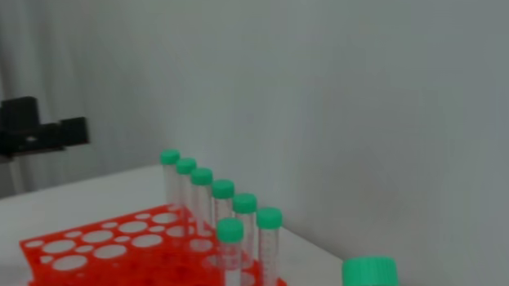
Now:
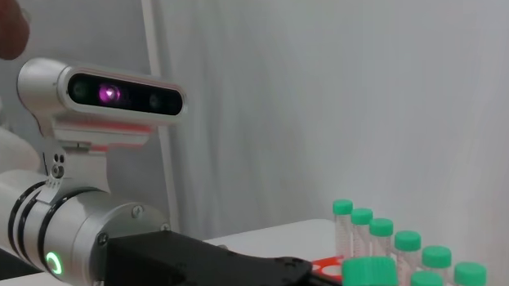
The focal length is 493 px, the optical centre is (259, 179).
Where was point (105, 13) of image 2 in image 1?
out of view
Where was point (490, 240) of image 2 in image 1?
[304, 182]
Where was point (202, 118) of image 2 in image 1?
[34, 56]
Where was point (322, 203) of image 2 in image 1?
[163, 149]
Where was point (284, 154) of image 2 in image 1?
[124, 100]
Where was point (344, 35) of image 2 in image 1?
out of view
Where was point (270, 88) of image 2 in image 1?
[106, 28]
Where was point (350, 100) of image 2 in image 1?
[185, 46]
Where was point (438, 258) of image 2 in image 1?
[244, 205]
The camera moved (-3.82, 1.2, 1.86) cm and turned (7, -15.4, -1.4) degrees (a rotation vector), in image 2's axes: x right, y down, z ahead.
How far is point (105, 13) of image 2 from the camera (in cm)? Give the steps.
Same point in image 1: out of view, so can't triangulate
Estimated depth ≈ 145.6 cm
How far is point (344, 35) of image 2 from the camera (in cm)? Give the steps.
Same point in image 1: out of view, so can't triangulate
Estimated depth ≈ 70.2 cm
